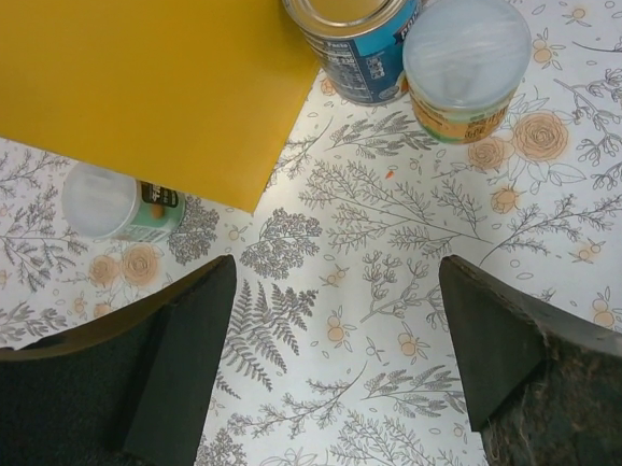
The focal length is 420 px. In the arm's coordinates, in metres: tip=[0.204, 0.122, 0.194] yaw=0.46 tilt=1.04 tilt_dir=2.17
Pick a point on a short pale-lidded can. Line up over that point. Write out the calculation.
Short pale-lidded can: at (466, 52)
Going straight down, the gripper lands at: (400, 271)
Error right in the image ≈ 0.054 m
Error up in the image ≈ 0.129 m
Image right, in the arm's axes = (cos(yaw), sin(yaw)) = (cos(0.46), sin(0.46)) = (0.896, 0.444)
Image up, in the arm's axes = (-sin(yaw), cos(yaw)) = (-0.444, 0.896)
Move = error right * image right + error up * image up = 0.054 * (0.896, 0.444) + 0.129 * (-0.444, 0.896) = (-0.009, 0.140) m
Goal = tip + move = (0.204, 0.122) + (-0.009, 0.140) = (0.195, 0.262) m
Distance to move = sqrt((-0.009)^2 + 0.140^2) = 0.140 m
Lined up to begin with (within 0.02 m)? 0.140 >= 0.02, so no
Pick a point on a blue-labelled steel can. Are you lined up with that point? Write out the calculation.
Blue-labelled steel can: at (352, 3)
Going straight down, the gripper lands at: (400, 271)
Error right in the image ≈ -0.011 m
Error up in the image ≈ 0.160 m
Image right, in the arm's axes = (cos(yaw), sin(yaw)) = (cos(0.46), sin(0.46)) = (0.896, 0.444)
Image up, in the arm's axes = (-sin(yaw), cos(yaw)) = (-0.444, 0.896)
Move = error right * image right + error up * image up = -0.011 * (0.896, 0.444) + 0.160 * (-0.444, 0.896) = (-0.081, 0.138) m
Goal = tip + move = (0.204, 0.122) + (-0.081, 0.138) = (0.123, 0.260) m
Distance to move = sqrt((-0.081)^2 + 0.138^2) = 0.160 m
Lined up (within 0.02 m)? 0.160 >= 0.02, so no
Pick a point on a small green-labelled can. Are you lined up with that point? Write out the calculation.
Small green-labelled can: at (111, 206)
Going straight down, the gripper lands at: (400, 271)
Error right in the image ≈ -0.209 m
Error up in the image ≈ 0.050 m
Image right, in the arm's axes = (cos(yaw), sin(yaw)) = (cos(0.46), sin(0.46)) = (0.896, 0.444)
Image up, in the arm's axes = (-sin(yaw), cos(yaw)) = (-0.444, 0.896)
Move = error right * image right + error up * image up = -0.209 * (0.896, 0.444) + 0.050 * (-0.444, 0.896) = (-0.209, -0.048) m
Goal = tip + move = (0.204, 0.122) + (-0.209, -0.048) = (-0.005, 0.074) m
Distance to move = sqrt((-0.209)^2 + (-0.048)^2) = 0.214 m
Lined up (within 0.02 m)? 0.214 >= 0.02, so no
